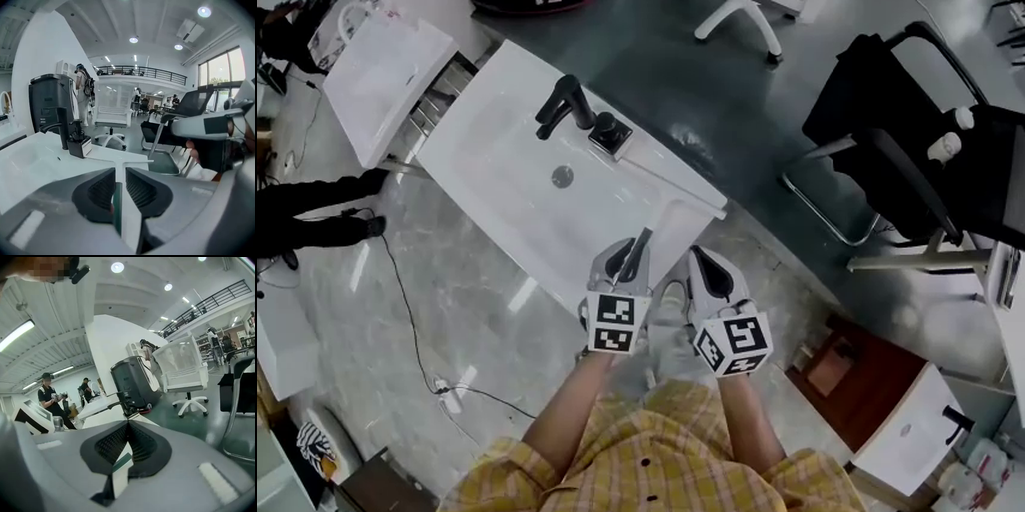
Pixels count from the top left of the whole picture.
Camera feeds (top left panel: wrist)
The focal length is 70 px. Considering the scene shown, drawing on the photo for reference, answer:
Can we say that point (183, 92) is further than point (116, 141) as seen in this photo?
Yes

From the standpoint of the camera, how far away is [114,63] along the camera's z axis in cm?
509.4

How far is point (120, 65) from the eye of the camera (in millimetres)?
5153

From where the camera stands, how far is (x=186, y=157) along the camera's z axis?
1083 mm

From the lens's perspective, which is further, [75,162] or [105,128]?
[105,128]

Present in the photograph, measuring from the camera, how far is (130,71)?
460.6cm

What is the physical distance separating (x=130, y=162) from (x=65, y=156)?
0.26m

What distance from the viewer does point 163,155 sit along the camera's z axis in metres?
1.07

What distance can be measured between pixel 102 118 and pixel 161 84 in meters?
5.23

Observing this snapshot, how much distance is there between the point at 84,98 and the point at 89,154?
1666 mm

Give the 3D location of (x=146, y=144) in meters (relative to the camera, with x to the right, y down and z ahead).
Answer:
(0.341, 0.293, 1.304)

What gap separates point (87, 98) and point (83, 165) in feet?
5.78

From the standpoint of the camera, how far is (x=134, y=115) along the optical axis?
3704mm

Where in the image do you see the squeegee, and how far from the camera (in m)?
(121,168), 0.223 m

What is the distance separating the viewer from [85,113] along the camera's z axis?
1656 mm

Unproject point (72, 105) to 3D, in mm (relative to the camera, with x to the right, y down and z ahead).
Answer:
(-865, -357, 1000)

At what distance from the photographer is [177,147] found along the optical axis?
4.407ft

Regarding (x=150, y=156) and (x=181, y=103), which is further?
(x=181, y=103)
